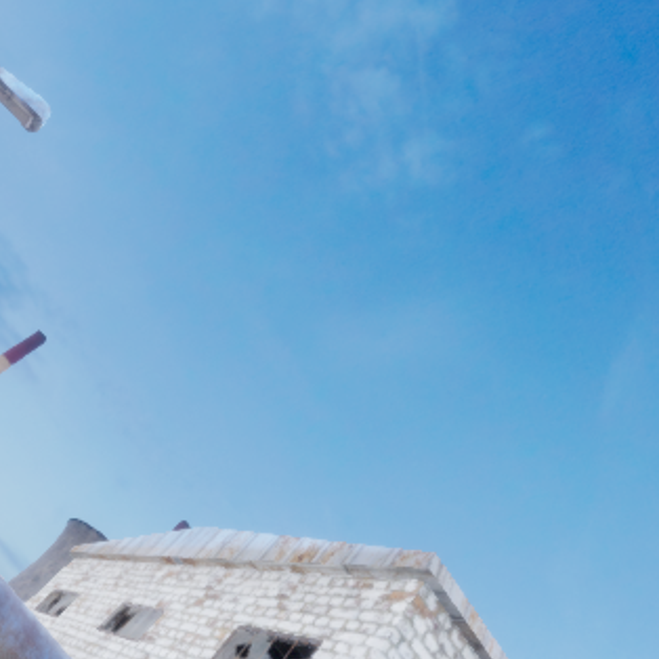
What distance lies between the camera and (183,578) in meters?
17.4

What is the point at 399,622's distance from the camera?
11.0 meters

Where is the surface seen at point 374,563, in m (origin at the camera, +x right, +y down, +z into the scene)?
(0.78, 4.42, 12.36)

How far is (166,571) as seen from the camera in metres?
18.5

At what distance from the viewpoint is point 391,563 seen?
12.1 metres

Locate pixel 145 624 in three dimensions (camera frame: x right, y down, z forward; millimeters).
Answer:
(-7138, 11445, 24410)

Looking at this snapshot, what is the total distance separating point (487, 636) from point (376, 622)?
2.12 meters

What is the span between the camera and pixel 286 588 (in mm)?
13927

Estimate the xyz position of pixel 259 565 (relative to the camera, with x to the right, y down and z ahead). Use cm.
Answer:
(-171, 560, 1526)

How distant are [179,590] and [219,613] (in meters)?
2.74

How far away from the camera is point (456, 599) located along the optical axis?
38.0ft

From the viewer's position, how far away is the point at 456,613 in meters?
11.6

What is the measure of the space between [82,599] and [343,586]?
466 inches

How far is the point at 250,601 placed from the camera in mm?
14286

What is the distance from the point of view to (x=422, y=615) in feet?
37.2

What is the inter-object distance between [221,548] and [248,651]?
226 inches
